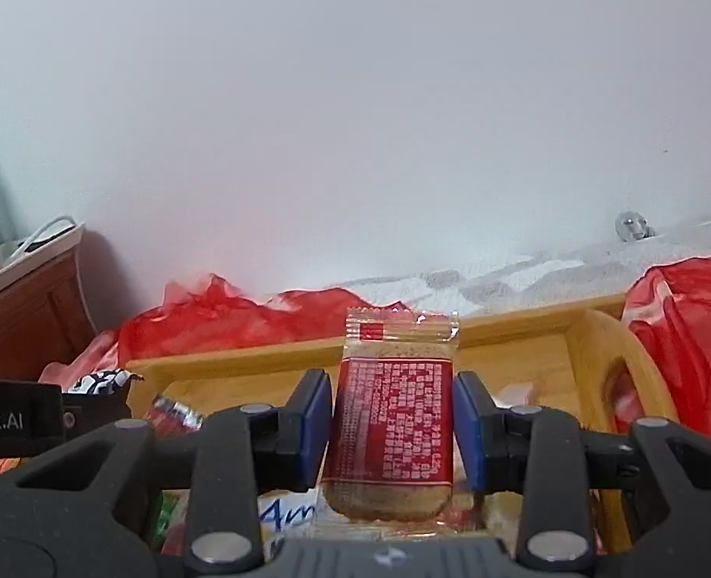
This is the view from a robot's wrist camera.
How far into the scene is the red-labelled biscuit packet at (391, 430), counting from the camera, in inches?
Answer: The distance from the camera to the red-labelled biscuit packet at (391, 430) is 5.2 in.
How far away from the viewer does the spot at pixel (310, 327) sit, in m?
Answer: Along the camera's viewing axis, the spot at pixel (310, 327) is 0.508 m out.
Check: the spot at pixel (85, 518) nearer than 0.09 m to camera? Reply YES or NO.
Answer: YES
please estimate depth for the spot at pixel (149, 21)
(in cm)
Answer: Looking through the camera, the spot at pixel (149, 21) is about 58.4 cm away.
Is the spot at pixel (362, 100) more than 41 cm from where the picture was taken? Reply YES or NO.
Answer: YES
